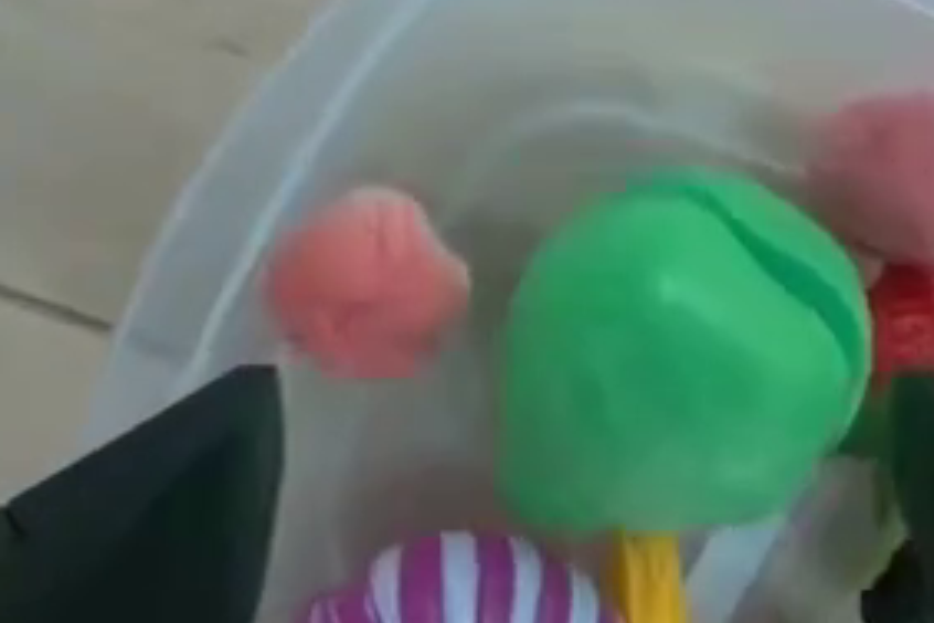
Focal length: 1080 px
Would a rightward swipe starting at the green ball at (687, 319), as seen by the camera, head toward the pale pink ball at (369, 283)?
No.

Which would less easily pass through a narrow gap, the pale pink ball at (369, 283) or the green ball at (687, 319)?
The green ball.

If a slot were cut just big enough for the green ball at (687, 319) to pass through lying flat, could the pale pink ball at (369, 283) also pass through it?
Yes.

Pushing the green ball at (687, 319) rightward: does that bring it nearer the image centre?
No.

